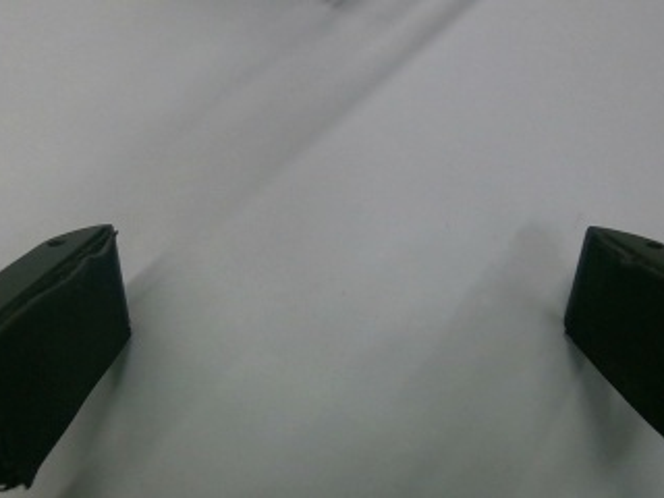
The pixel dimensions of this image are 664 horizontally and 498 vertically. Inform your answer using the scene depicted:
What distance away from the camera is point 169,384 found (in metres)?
0.09

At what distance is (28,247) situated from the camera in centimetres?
10.1

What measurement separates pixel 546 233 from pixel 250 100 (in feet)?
0.27

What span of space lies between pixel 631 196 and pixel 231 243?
100 millimetres

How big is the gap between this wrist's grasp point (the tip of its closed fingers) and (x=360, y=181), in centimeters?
1.4

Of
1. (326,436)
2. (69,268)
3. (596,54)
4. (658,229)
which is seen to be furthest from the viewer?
(596,54)

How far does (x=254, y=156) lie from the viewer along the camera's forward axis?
0.11 meters

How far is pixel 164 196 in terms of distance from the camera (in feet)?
0.36

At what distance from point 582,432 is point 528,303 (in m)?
0.03

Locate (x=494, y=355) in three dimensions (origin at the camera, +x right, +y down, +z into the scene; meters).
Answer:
(0.035, 0.023, 0.097)

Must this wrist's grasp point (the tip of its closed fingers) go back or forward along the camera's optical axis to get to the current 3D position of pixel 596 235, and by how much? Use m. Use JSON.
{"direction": "back", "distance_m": 0.027}

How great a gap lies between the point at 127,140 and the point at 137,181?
13 millimetres

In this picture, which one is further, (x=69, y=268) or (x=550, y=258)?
(x=550, y=258)

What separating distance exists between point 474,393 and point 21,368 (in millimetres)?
80

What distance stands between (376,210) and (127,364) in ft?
0.21

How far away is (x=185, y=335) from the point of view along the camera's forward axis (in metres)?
0.10

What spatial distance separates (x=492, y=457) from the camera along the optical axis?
9.0 centimetres

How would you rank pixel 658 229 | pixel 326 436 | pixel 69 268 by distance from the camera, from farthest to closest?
pixel 658 229
pixel 326 436
pixel 69 268

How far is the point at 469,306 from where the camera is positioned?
10.2cm

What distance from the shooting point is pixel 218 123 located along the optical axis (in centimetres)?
11.8

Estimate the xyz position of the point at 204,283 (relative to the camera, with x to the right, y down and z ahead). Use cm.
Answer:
(-2.9, 0.8, 10.1)

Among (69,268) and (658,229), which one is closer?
(69,268)

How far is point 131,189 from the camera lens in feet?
0.36

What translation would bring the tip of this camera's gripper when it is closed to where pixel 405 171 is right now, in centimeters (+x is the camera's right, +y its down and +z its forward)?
(1.7, -1.5, 0.7)

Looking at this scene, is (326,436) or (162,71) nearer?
(326,436)

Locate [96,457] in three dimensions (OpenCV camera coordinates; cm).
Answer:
(-4.6, 4.1, 8.6)

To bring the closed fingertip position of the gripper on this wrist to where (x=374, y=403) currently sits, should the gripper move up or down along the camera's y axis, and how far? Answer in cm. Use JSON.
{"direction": "down", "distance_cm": 3.6}
